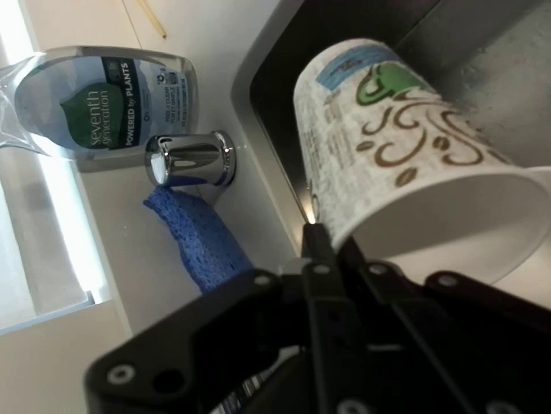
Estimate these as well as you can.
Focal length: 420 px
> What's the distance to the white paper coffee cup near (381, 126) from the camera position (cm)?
About 15.5 cm.
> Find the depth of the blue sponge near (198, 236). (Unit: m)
About 0.302 m.
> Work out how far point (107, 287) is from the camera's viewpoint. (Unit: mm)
About 343 mm.
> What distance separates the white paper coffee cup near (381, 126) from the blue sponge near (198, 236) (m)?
About 0.182 m.
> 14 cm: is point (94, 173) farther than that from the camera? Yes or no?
Yes.
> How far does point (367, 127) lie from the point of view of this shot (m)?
About 0.158 m.
